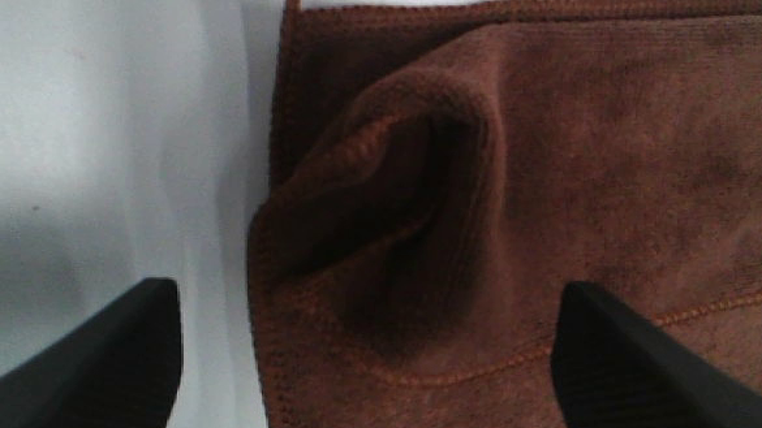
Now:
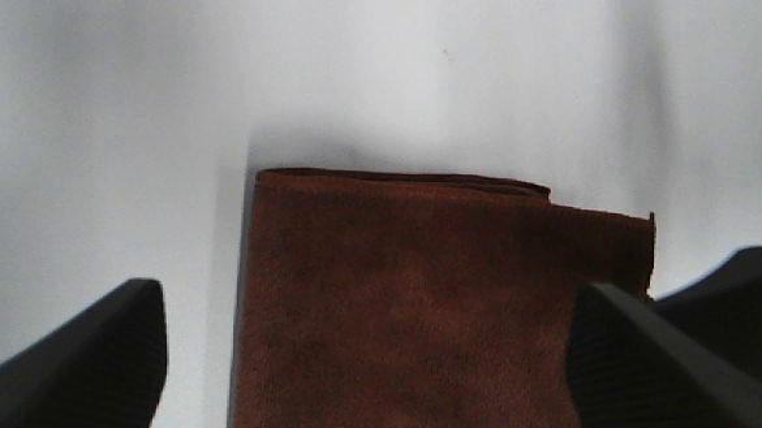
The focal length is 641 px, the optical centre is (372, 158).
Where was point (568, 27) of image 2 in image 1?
out of view
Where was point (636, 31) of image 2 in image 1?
out of view
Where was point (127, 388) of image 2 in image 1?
on the gripper
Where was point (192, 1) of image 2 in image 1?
out of view
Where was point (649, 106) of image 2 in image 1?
out of view
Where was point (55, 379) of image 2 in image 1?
on the gripper
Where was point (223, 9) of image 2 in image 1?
out of view
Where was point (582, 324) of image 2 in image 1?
on the gripper
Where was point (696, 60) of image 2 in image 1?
out of view
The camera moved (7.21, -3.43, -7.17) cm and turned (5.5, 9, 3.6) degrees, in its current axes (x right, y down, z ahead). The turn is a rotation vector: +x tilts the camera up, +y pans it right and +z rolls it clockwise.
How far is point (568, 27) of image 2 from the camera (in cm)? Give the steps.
In image 1: out of view, so can't triangulate
Depth ~ 32.8 cm
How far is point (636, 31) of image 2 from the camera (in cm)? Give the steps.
In image 1: out of view, so can't triangulate
Depth ~ 35.2 cm
